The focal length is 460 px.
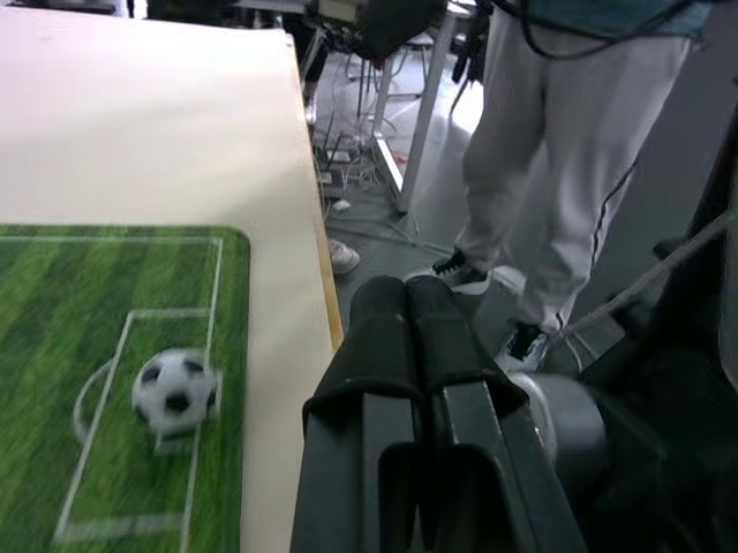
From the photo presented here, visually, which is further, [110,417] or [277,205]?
[277,205]

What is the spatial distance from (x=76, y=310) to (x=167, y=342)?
0.043 m

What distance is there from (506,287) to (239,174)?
1.100 metres

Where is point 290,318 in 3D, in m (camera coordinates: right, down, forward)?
(-0.032, 0.016, 0.185)

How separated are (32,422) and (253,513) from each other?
7.6cm

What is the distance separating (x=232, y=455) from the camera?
0.444 ft

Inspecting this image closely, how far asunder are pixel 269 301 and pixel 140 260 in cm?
6.5

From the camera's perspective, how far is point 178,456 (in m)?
0.134

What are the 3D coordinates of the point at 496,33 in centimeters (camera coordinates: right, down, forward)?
(22.7, -43.7, 80.3)

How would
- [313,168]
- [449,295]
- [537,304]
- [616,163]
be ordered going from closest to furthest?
[449,295] → [313,168] → [616,163] → [537,304]

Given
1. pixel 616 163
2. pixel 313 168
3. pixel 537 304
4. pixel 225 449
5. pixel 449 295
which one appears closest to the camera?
pixel 449 295

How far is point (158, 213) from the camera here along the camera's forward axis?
9.17 inches

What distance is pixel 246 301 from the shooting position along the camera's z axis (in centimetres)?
19.0

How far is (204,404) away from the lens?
144mm

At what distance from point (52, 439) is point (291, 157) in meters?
0.212

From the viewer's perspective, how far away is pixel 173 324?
0.176 m

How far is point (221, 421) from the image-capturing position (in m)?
0.145

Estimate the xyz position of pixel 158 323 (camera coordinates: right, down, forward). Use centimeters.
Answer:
(-8.2, 1.8, 17.6)

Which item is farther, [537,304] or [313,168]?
[537,304]

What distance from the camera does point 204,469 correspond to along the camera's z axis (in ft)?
0.432

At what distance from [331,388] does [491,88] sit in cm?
91.7

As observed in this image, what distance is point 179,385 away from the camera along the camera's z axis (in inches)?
5.55
